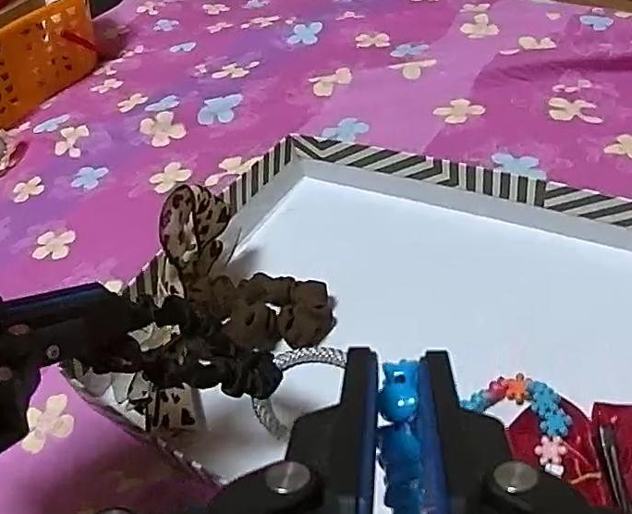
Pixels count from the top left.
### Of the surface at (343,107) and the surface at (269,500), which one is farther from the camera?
the surface at (343,107)

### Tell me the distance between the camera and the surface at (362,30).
about 0.614m

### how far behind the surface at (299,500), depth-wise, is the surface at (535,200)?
about 0.236m

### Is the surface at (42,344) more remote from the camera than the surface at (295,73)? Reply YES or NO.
NO

